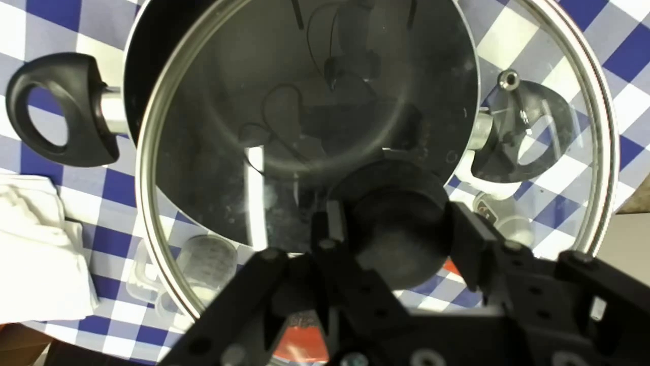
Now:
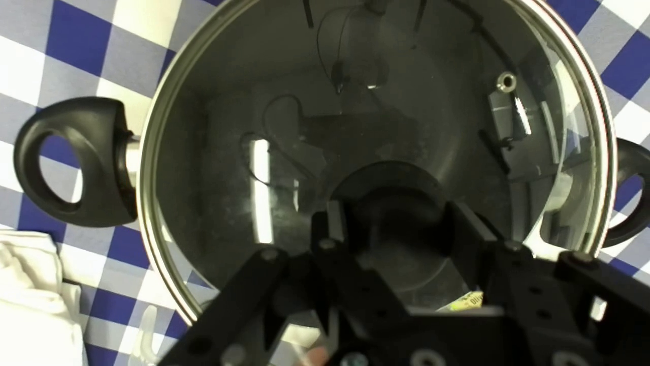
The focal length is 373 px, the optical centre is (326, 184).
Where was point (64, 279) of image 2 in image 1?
[66, 218]
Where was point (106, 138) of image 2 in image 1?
[83, 90]
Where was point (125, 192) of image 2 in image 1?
[105, 136]
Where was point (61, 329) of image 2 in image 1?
[66, 259]
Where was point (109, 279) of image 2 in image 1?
[106, 217]
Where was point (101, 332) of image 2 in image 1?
[104, 264]
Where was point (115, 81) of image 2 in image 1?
[91, 35]
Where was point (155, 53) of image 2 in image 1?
[127, 8]
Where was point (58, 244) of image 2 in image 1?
[57, 186]
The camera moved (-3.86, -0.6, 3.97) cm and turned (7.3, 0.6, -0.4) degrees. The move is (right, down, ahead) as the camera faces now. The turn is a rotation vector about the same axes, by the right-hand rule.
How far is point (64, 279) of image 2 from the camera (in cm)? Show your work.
Match in image 1: (66, 218)
Lens distortion: small
Without the rotation = (66, 218) rotated by (-7.3, -0.6, 0.4) degrees = (54, 265)
Disparity in y = 265 - 279 = -14 px
Pixels from centre = 265 - 184 = 81 px
Depth = (focal length * move down - pixels from centre * move ahead) / disparity = (373 * (-0.6) - 81 * 3.97) / (-14) = (-223.8 - 321.57) / (-14) = -545.37 / (-14) = 39.0 cm
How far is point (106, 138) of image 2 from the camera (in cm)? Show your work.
Match in image 1: (83, 90)
Lens distortion: small
Without the rotation = (83, 90) rotated by (-7.3, -0.6, 0.4) degrees = (84, 137)
Disparity in x = 84 - 106 = -22 px
Pixels from centre = 84 - 326 = -242 px
Depth = (focal length * move right - pixels from centre * move ahead) / disparity = (373 * (-3.86) - (-242) * 3.97) / (-22) = (-1439.78 - (-960.74)) / (-22) = -479.04 / (-22) = 21.8 cm
